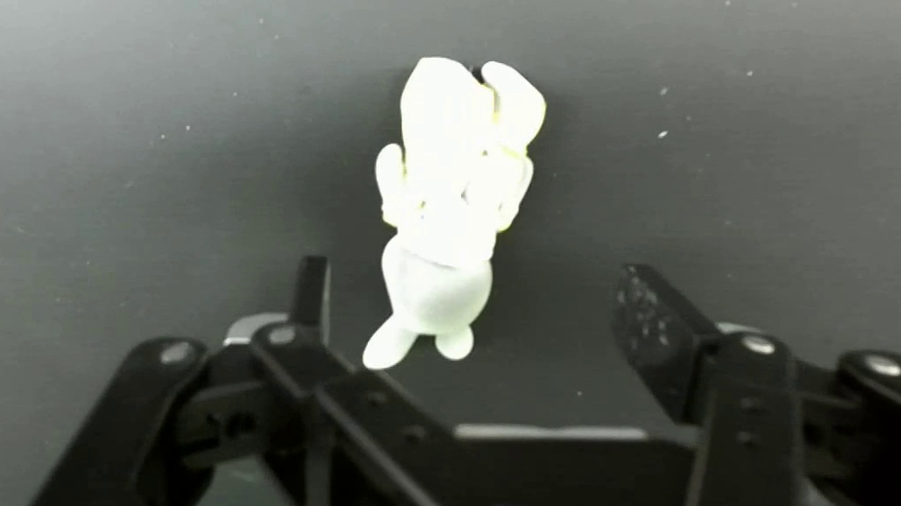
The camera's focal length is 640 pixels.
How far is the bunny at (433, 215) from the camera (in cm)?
20.3
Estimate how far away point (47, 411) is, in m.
0.25
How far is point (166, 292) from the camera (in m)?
0.23
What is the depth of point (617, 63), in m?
0.19
